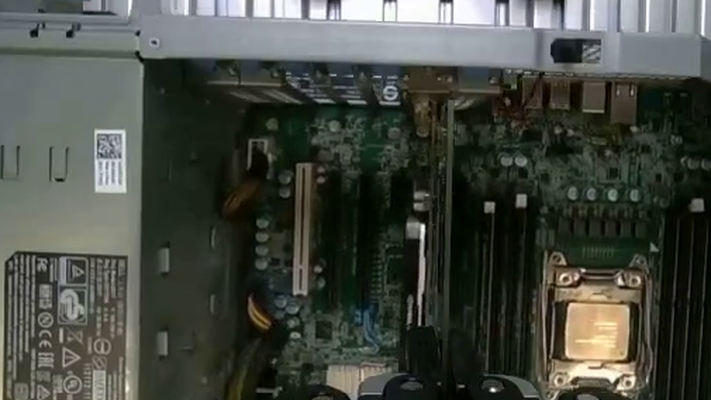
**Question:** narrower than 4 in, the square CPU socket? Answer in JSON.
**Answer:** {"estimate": true}

